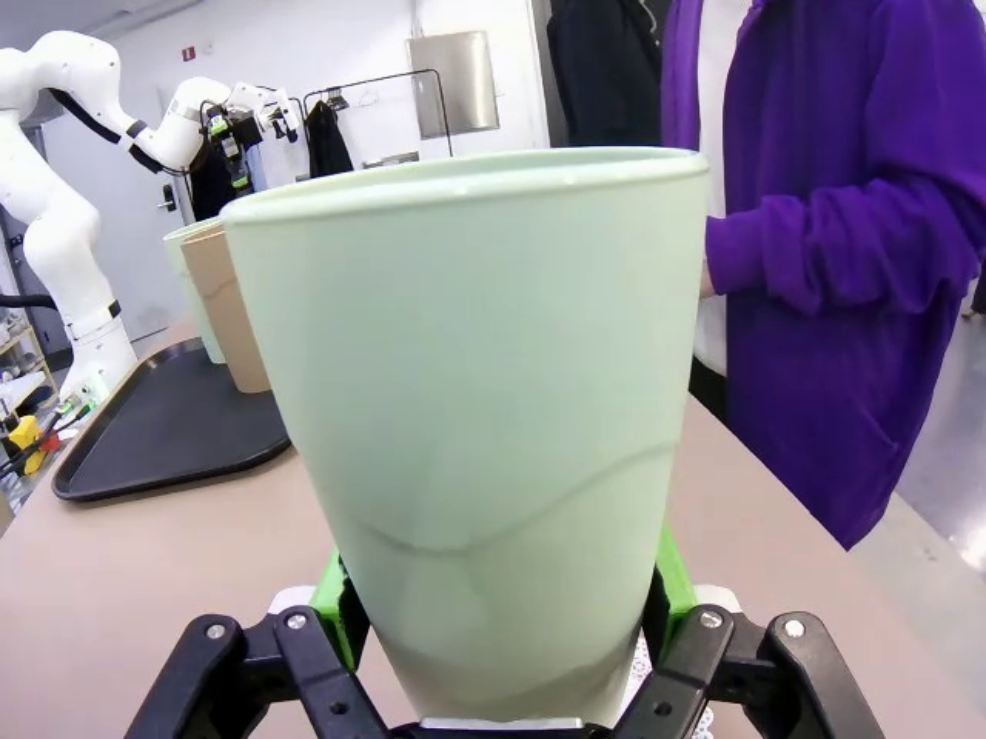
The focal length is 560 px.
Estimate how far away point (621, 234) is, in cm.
6.1
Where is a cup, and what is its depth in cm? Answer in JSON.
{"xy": [473, 324], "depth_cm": 6.1}
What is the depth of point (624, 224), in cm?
6.0
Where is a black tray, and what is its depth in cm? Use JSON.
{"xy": [176, 424], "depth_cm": 46.8}
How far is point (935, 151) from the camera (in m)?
0.32
